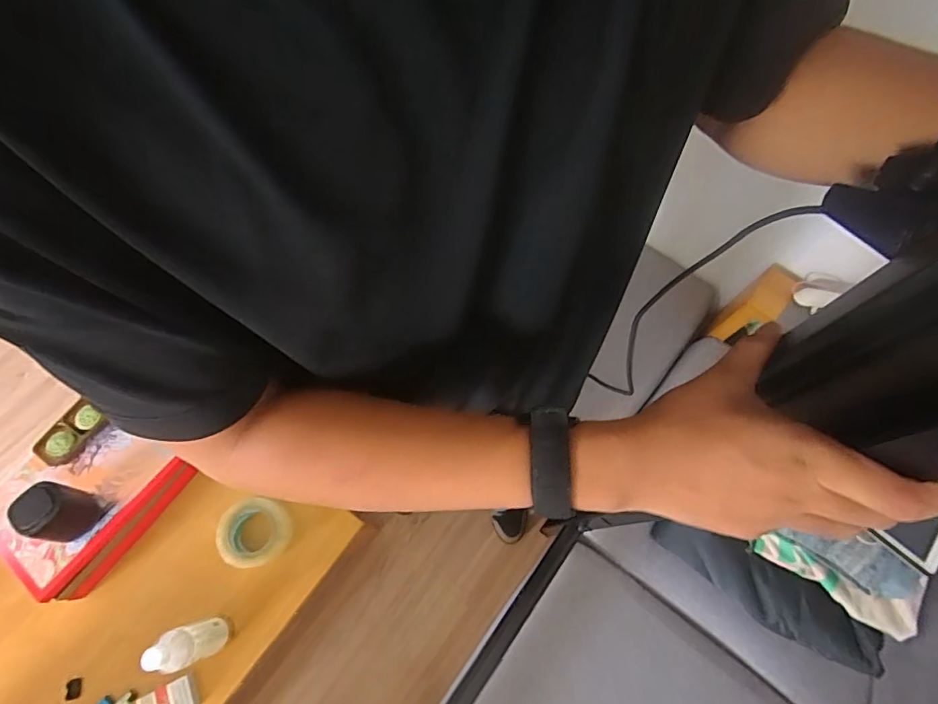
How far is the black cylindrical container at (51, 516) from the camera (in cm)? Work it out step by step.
Edge pixels: (9, 505), (101, 520)
Physical span: about 16.0 cm
Apparent span = sqrt((101 - 9)^2 + (520 - 505)^2) = 93 px
Focal length: about 490 px
Distance = focal length * physical span / apparent span = 490 * 16.0 / 93 = 84.3 cm
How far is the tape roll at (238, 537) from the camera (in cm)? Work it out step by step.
Edge pixels: (215, 532), (292, 532)
Physical span: about 14.7 cm
Apparent span = 292 - 215 = 77 px
Distance = focal length * physical span / apparent span = 490 * 14.7 / 77 = 93.5 cm
